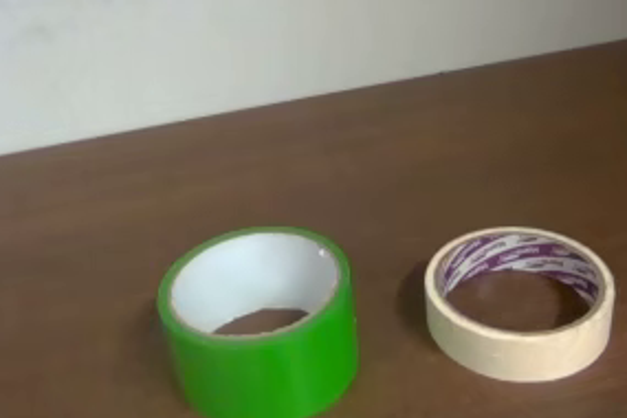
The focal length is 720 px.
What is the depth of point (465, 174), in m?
0.496
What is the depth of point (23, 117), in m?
0.600
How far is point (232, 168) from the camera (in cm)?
54.1
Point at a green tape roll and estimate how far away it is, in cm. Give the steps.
Position in the image: (265, 377)
Endpoints: (169, 339), (352, 317)
Span in the image = sqrt((352 - 169)^2 + (339 - 317)^2) = 184 px
Actual span ≈ 8.1 cm
Depth = focal length * actual span / span in the image = 720 * 8.1 / 184 = 31.7 cm
